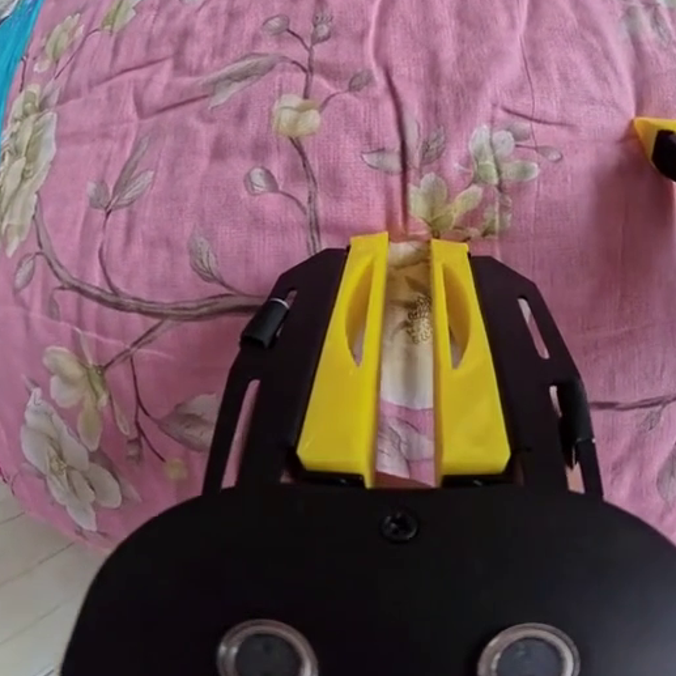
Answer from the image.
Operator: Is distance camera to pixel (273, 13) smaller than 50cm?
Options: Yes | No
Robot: Yes
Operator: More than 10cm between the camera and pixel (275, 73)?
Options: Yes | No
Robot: Yes
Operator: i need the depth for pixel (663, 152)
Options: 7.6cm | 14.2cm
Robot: 14.2cm
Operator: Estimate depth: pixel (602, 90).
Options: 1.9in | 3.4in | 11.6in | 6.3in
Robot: 6.3in
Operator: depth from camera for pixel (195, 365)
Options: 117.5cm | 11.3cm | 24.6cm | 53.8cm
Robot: 24.6cm
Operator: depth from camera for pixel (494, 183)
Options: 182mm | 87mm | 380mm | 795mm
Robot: 182mm
